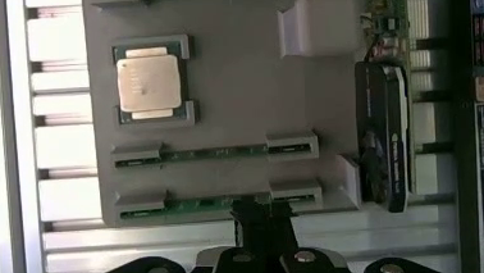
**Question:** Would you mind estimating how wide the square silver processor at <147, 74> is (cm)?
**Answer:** 4.3

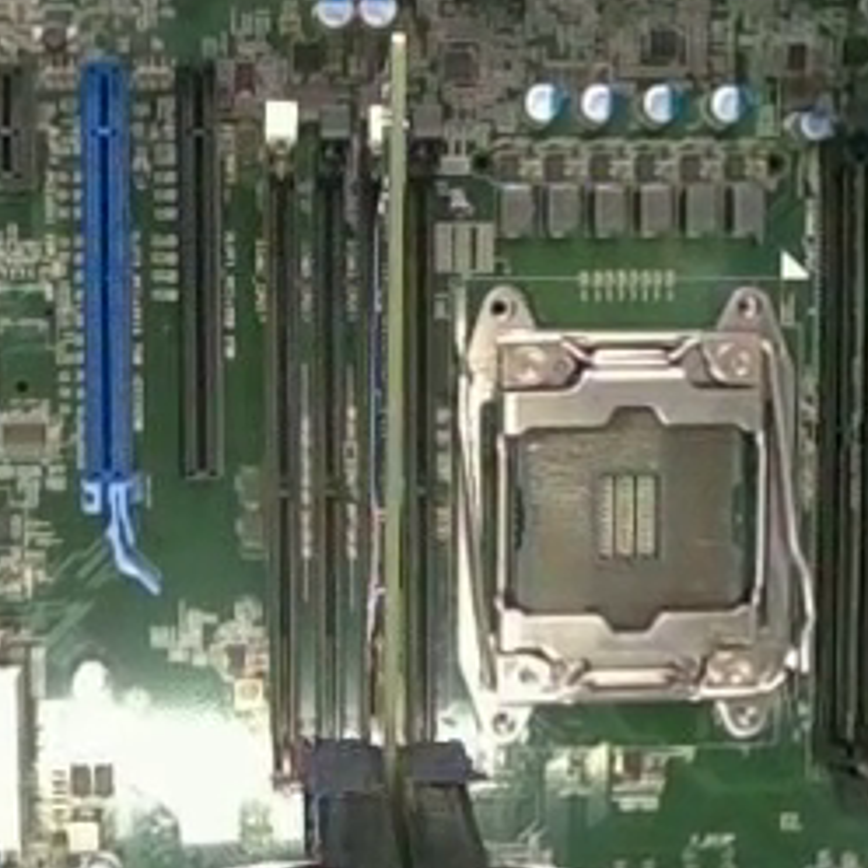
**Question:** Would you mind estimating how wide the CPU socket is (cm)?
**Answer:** 7.6

